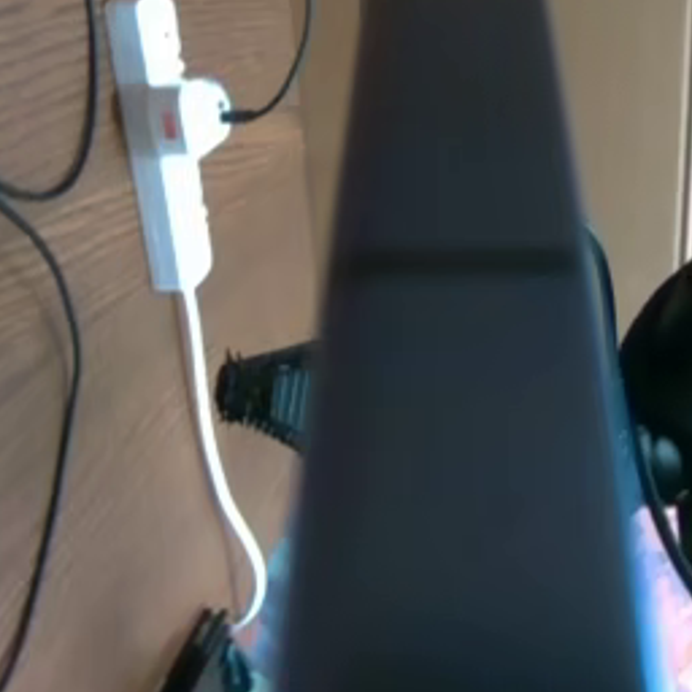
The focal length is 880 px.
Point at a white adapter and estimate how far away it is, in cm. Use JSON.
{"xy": [171, 104], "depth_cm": 58.0}
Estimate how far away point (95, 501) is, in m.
0.562
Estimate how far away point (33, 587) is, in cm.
49.7
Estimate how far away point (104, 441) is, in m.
0.573
